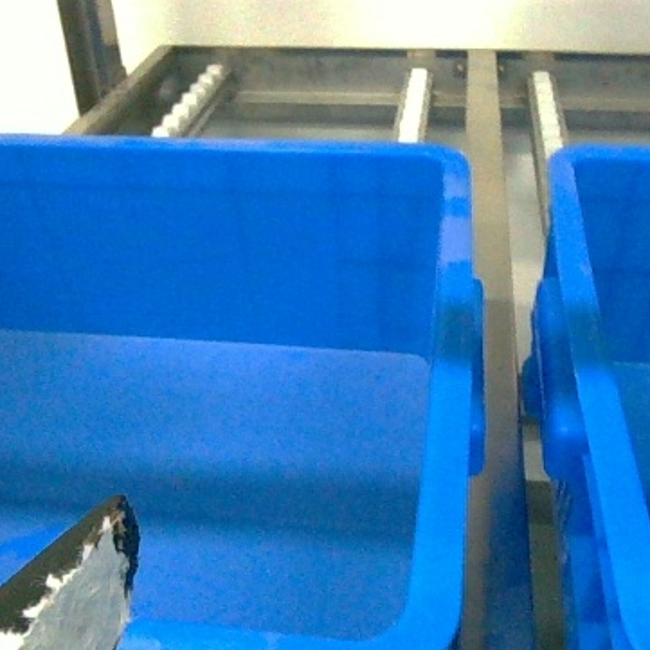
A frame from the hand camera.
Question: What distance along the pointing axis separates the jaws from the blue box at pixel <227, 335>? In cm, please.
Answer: Roughly 38.8 cm

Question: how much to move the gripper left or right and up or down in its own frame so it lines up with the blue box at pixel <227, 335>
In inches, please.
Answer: Left 4.5 in; down 7.3 in

